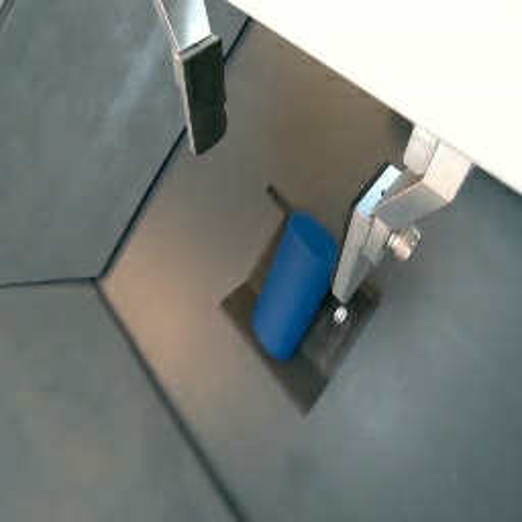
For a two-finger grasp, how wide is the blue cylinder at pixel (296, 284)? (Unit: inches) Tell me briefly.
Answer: The real width of the blue cylinder at pixel (296, 284) is roughly 2.0 inches.
